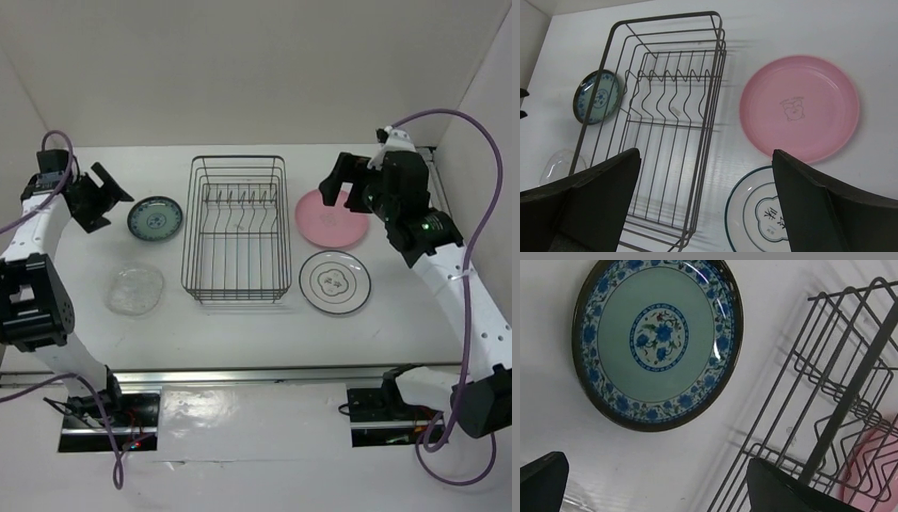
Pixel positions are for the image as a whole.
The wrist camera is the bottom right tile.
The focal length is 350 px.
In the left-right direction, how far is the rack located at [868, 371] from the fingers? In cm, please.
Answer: Taken left-right from the claw, the rack located at [868, 371] is located 15.1 centimetres right.
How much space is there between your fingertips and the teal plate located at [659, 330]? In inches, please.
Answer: The teal plate located at [659, 330] sits 6.1 inches from the gripper's fingertips.
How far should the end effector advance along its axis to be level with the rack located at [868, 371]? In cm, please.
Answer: In the gripper's forward direction, the gap from the tips to the rack located at [868, 371] measures 10.9 centimetres.
